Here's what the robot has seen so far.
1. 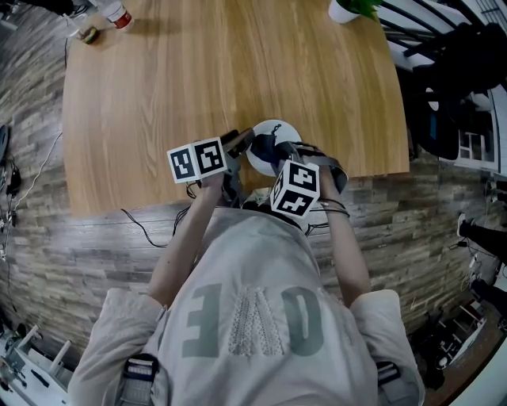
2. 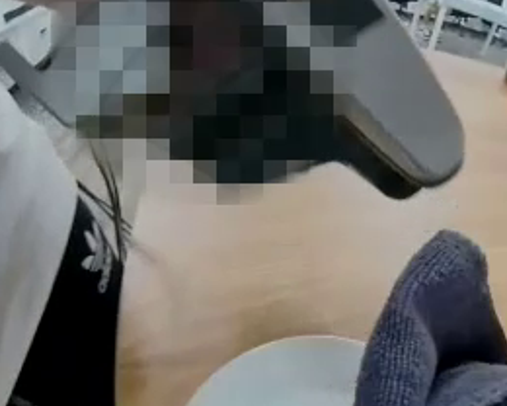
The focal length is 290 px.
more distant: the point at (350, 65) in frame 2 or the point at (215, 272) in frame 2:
point at (215, 272) in frame 2
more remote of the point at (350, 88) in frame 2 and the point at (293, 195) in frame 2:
point at (293, 195) in frame 2
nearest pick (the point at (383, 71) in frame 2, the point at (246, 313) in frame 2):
point at (383, 71) in frame 2
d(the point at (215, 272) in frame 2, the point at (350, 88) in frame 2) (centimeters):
16.0
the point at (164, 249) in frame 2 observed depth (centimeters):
23.7
